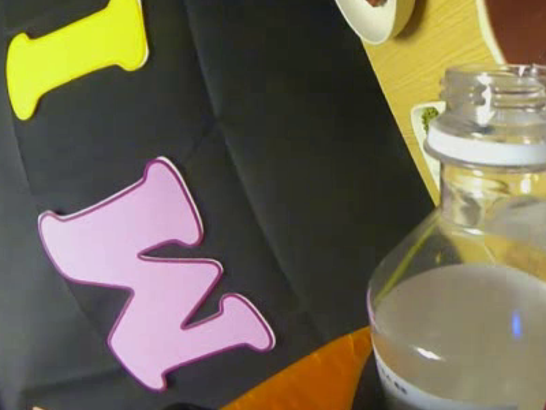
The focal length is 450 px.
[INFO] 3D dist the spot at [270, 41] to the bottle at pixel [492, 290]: 0.667 metres
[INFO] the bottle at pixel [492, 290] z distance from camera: 0.082 metres
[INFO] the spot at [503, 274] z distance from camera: 0.082 metres
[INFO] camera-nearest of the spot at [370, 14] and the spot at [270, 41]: The spot at [370, 14]
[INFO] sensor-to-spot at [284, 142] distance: 0.667 metres
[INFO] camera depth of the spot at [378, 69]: 0.506 metres
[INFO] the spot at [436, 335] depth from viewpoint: 0.086 metres
